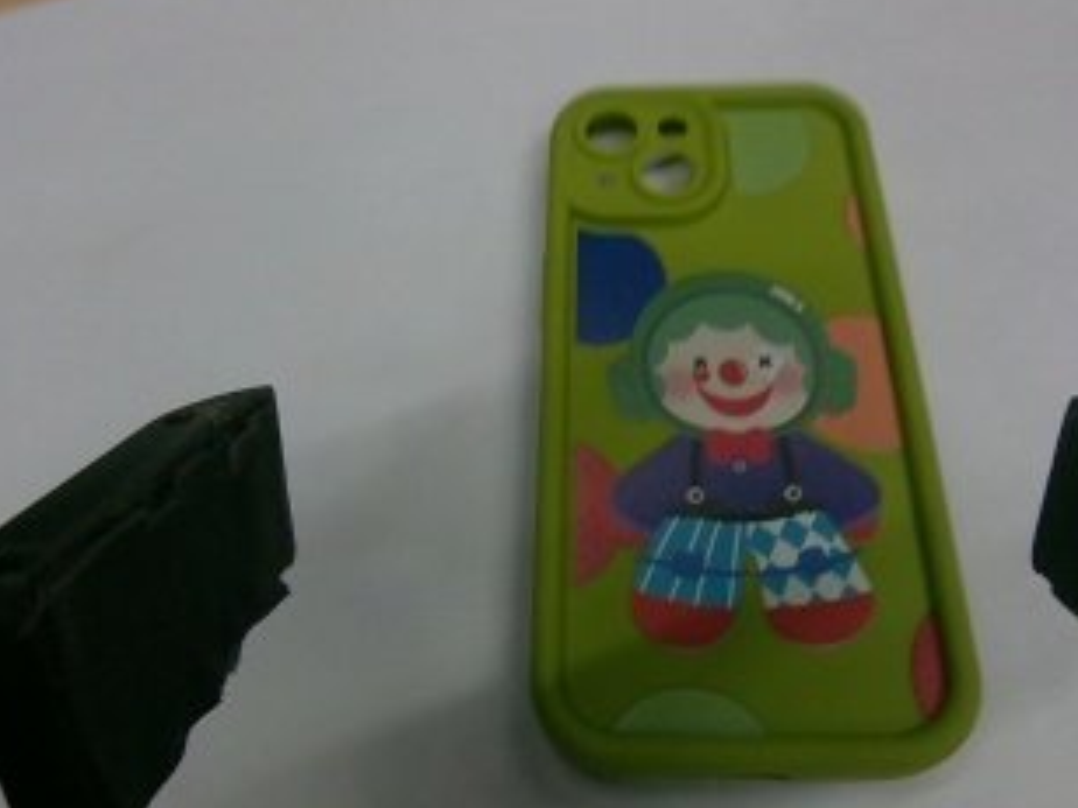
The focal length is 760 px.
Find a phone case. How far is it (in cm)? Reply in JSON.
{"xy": [754, 634], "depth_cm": 13.1}
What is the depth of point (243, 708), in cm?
13.8
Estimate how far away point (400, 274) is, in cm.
17.8
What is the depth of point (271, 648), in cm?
14.3
